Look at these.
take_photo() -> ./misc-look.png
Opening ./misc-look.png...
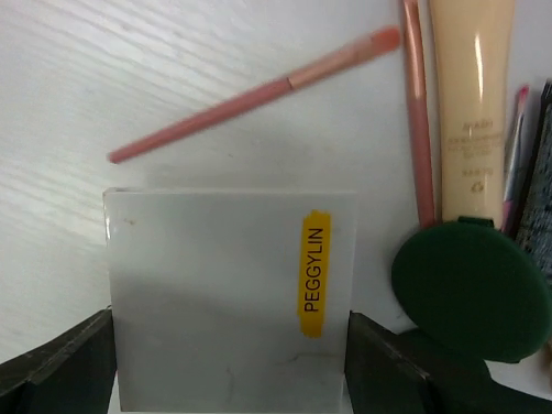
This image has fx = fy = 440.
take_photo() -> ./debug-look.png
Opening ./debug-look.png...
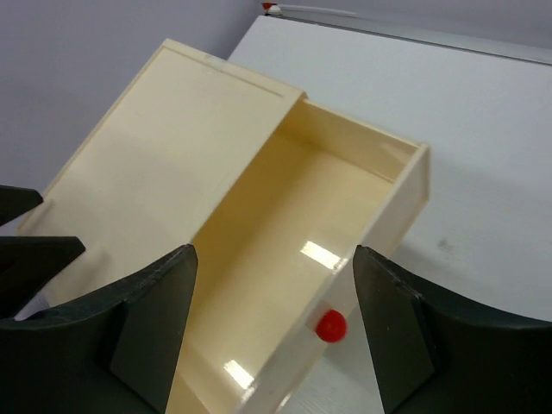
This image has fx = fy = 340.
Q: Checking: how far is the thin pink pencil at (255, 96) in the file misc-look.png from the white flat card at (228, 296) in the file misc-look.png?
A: ~6.8 centimeters
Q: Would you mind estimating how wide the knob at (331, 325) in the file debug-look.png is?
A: ~1.9 centimeters
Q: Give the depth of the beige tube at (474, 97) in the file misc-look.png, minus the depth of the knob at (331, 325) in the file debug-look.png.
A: -6.8 centimeters
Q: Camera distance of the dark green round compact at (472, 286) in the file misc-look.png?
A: ~14.3 centimeters
